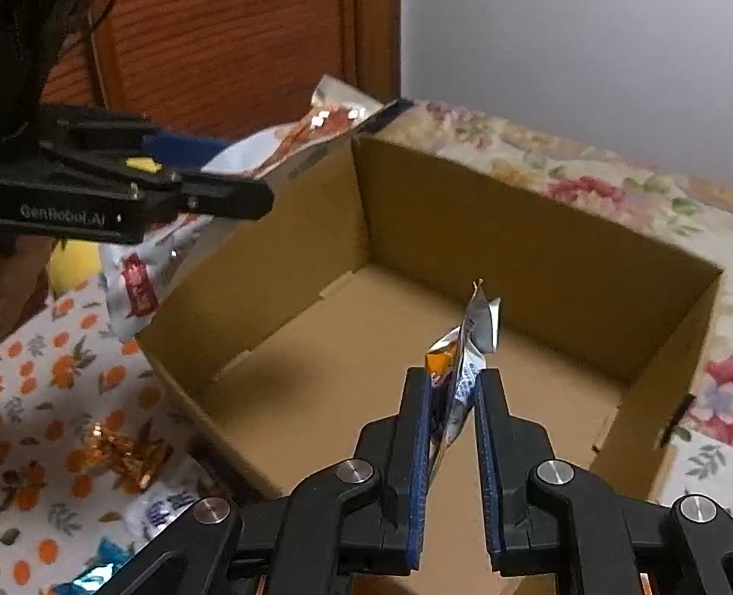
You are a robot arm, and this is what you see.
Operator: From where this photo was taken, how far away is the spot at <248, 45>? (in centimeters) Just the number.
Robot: 93.6
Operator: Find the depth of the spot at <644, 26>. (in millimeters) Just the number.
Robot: 1346
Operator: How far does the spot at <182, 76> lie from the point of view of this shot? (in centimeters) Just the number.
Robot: 84.7
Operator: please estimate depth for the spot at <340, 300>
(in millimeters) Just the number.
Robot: 410
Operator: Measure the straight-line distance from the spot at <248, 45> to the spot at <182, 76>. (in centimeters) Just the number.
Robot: 18.5
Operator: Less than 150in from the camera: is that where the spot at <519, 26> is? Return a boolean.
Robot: true
